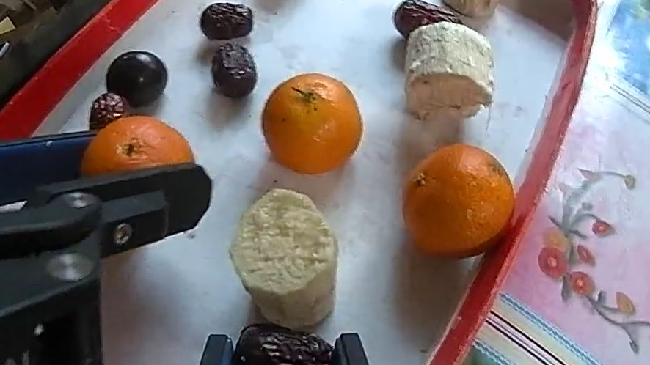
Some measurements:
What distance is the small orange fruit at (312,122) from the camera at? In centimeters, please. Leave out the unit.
14.3
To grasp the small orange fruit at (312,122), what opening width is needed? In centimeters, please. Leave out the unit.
3.3
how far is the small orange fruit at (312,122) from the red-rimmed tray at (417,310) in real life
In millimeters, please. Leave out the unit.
70
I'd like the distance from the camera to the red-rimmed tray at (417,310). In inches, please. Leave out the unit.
5.5
